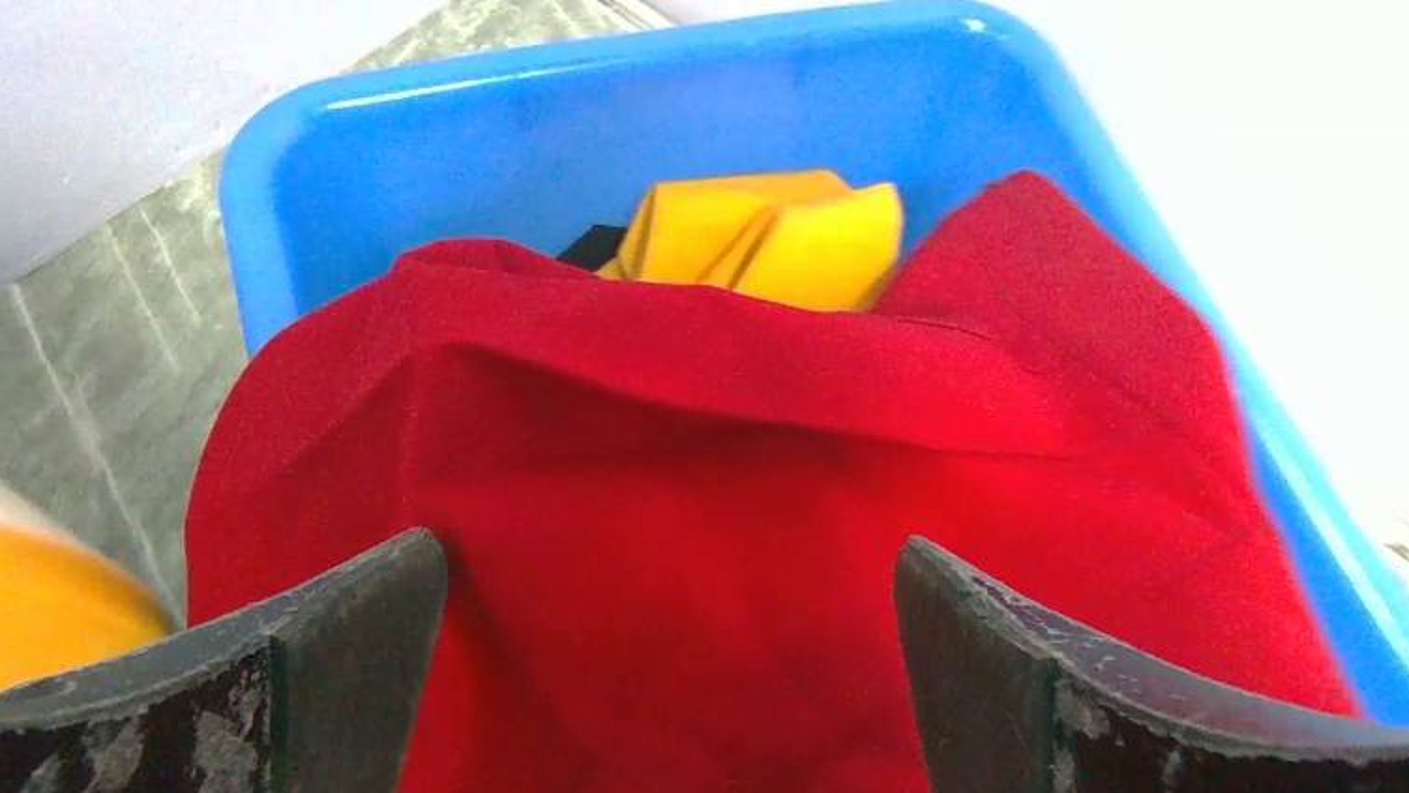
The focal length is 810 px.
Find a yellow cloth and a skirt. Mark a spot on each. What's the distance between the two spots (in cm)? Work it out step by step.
Yellow cloth: at (771, 235), depth ≈ 28.6 cm
Skirt: at (754, 563), depth ≈ 16.7 cm
Difference in the image plane ≈ 10.1 cm
Depth difference = 28.6 - 16.7 = 11.9 cm
Straight-line distance = √(difference in the image plane² + depth difference²) = √(10.1² + 11.9²) = 15.6 cm
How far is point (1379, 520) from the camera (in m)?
0.416
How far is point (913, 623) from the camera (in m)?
0.136
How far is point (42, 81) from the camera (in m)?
0.330
